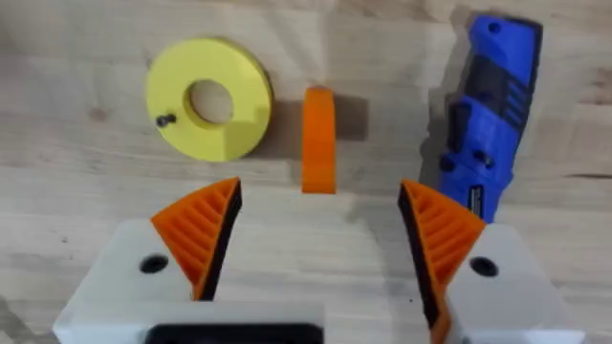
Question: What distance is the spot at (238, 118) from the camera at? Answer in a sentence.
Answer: From the lens, the spot at (238, 118) is about 25.8 cm away.

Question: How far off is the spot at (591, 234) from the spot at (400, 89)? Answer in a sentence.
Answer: The straight-line distance between the spot at (400, 89) and the spot at (591, 234) is 23.3 cm.

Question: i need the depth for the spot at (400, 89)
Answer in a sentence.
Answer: The spot at (400, 89) is at a depth of 26.4 cm.

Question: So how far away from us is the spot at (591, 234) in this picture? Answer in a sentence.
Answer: Looking through the camera, the spot at (591, 234) is about 32.1 cm away.

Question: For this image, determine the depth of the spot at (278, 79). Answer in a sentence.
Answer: The camera sees the spot at (278, 79) at a depth of 26.0 cm.

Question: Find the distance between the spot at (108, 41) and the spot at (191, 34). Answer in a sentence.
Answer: The spot at (108, 41) and the spot at (191, 34) sit about 6.0 cm from each other.

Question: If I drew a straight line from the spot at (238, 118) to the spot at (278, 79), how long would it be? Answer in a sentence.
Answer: distance from the spot at (238, 118) to the spot at (278, 79) is roughly 4.1 cm

